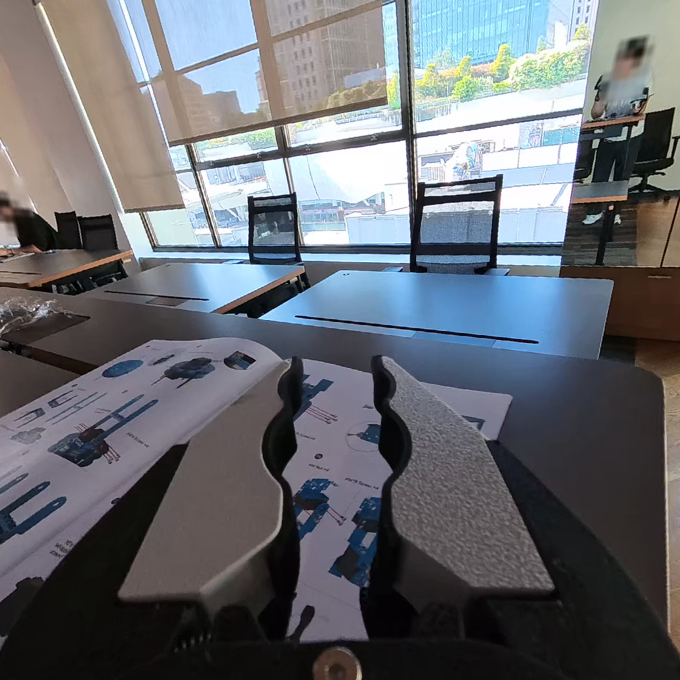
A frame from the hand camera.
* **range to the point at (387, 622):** 0.15 meters
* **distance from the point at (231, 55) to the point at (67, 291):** 2.44 meters
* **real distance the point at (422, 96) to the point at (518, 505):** 3.57 meters
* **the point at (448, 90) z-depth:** 3.05 meters
